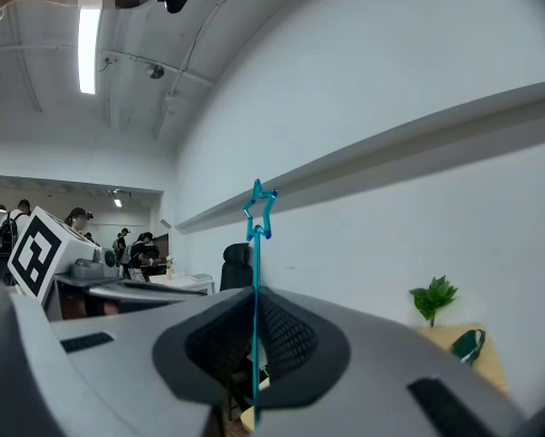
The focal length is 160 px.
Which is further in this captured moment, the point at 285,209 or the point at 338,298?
the point at 285,209

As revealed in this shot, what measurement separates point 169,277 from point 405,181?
2.28 metres

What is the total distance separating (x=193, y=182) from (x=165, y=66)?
56.45 inches

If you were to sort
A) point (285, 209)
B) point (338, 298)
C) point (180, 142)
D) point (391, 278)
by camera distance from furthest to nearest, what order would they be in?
1. point (180, 142)
2. point (285, 209)
3. point (338, 298)
4. point (391, 278)

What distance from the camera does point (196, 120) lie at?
2.01m

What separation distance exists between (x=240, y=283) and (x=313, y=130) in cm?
101.7

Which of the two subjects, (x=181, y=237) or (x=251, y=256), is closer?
(x=251, y=256)

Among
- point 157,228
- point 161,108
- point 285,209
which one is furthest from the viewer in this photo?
point 157,228

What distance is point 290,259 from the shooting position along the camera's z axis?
0.97m

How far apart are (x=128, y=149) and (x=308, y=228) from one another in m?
3.41

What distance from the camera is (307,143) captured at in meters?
0.71

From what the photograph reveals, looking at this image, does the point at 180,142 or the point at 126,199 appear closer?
the point at 180,142

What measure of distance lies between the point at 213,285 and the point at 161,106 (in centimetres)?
287.8

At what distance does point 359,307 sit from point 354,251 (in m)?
0.27

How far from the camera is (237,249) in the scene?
3.842ft

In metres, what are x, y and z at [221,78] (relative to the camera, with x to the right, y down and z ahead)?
(-0.605, -1.740, 1.531)

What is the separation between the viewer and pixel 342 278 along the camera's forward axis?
745 mm

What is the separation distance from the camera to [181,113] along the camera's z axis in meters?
2.09

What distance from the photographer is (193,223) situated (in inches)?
86.91

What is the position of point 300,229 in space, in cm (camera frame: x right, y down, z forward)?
(16.1, 6.2, 93.3)

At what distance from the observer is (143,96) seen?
1631 mm

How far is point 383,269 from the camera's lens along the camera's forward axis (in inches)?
24.39

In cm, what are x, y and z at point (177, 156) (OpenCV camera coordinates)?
(-184.9, -120.5, 269.8)
